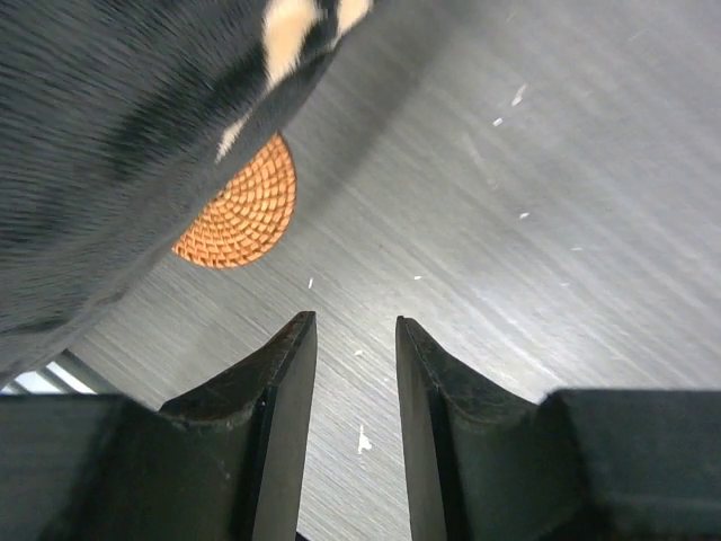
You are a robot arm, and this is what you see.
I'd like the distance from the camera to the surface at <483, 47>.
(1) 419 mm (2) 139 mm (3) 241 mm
3

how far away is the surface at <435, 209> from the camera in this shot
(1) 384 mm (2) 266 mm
2

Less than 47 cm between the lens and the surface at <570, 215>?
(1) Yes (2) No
1

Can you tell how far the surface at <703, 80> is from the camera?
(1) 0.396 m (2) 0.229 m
2

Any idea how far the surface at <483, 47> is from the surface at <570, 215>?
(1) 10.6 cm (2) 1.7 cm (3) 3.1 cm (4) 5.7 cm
1

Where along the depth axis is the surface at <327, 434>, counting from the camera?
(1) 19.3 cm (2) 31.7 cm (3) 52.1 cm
2

